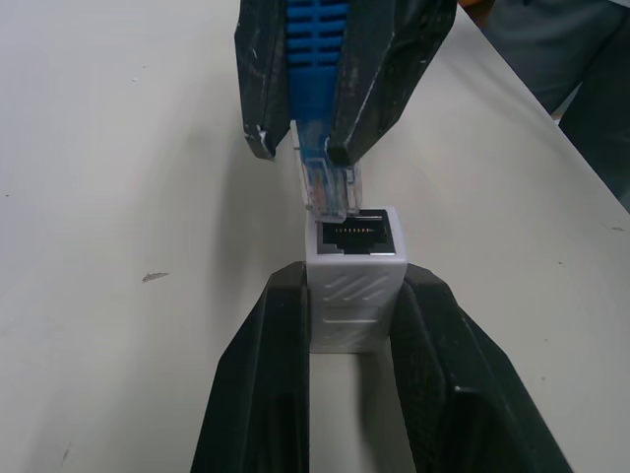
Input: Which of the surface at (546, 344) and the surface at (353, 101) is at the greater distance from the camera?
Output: surface at (546, 344)
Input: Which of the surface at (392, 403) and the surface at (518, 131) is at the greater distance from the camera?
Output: surface at (518, 131)
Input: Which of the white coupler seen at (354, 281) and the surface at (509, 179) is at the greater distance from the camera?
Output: surface at (509, 179)
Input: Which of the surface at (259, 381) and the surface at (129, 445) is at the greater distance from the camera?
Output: surface at (129, 445)
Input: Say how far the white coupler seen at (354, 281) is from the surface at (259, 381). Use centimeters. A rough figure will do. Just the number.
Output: 3
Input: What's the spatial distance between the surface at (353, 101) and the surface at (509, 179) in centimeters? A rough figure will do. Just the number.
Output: 12
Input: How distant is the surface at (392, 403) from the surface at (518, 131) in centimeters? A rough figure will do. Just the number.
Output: 15
